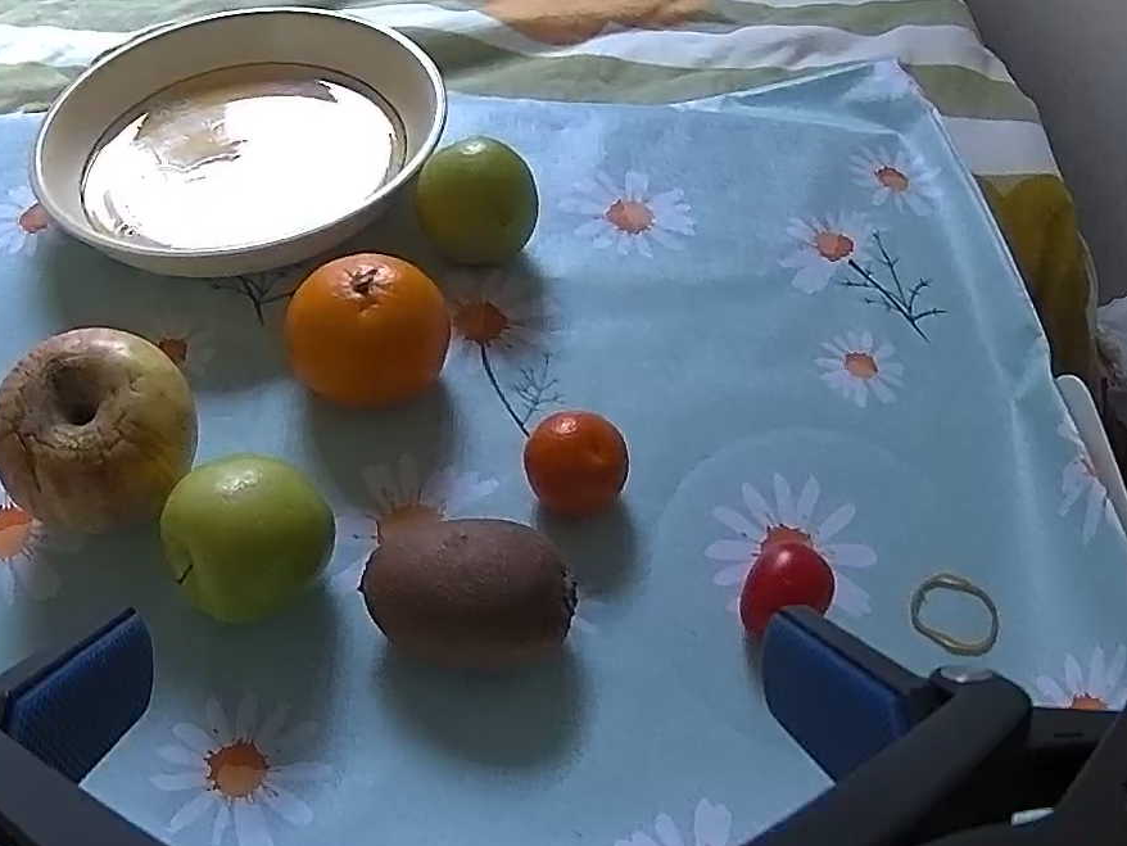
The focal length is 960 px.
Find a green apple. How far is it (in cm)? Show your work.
Pixel: (248, 538)
Edge pixels: (176, 581), (313, 486)
Size in pixels = √((313 − 176)² + (581 − 486)²) = 167 px
Physical size ≈ 5.4 cm
Depth = focal length × physical size ÷ size in pixels = 960 × 5.4 ÷ 167 = 31.0 cm
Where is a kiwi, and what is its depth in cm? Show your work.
Pixel: (466, 592)
Edge pixels: (363, 573), (573, 606)
Size in pixels = √((573 − 363)² + (606 − 573)²) = 213 px
Physical size ≈ 6.7 cm
Depth = focal length × physical size ÷ size in pixels = 960 × 6.7 ÷ 213 = 30.2 cm
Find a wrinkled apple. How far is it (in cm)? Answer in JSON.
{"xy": [90, 429], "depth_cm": 29.7}
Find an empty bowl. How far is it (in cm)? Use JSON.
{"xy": [238, 162], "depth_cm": 45.3}
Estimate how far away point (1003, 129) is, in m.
0.73
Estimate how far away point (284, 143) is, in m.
0.46
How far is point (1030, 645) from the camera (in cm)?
29.7
